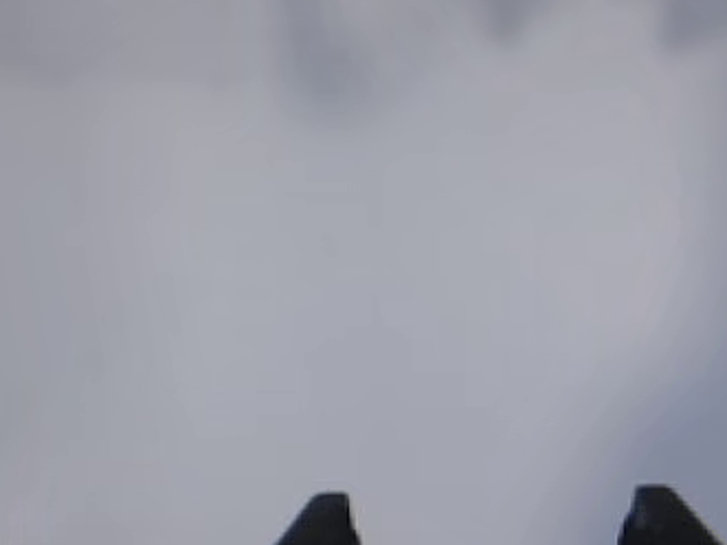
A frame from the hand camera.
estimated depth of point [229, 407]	0.276m
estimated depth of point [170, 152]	0.255m
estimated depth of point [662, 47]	0.217m
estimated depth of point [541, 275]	0.242m
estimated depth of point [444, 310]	0.251m
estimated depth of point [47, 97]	0.258m
